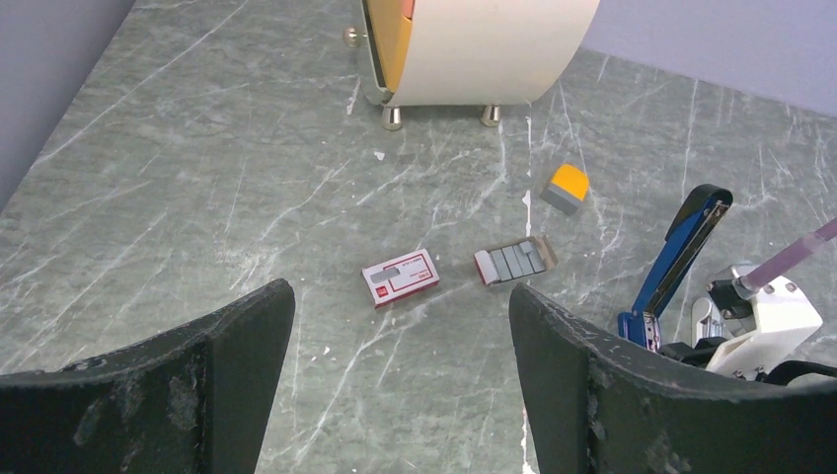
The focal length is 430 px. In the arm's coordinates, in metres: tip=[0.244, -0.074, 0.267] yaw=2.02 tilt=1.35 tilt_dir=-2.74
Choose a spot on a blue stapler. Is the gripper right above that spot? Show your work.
Blue stapler: at (707, 202)
Spot straight below the gripper: (349, 385)
Gap right in the picture ~ 0.294 m
Gap up in the picture ~ 0.149 m
Picture right, in the arm's axes = (cos(yaw), sin(yaw)) = (cos(2.02), sin(2.02)) = (-0.434, 0.901)
Picture up, in the arm's axes = (-sin(yaw), cos(yaw)) = (-0.901, -0.434)
Move = gap right * picture right + gap up * picture up = 0.294 * (-0.434, 0.901) + 0.149 * (-0.901, -0.434) = (-0.262, 0.200) m
New position = tip + move = (0.244, -0.074) + (-0.262, 0.200) = (-0.018, 0.126) m
Length of the move = sqrt((-0.262)**2 + 0.200**2) = 0.330 m
Lined up (within 0.02 m)? 0.330 >= 0.02, so no
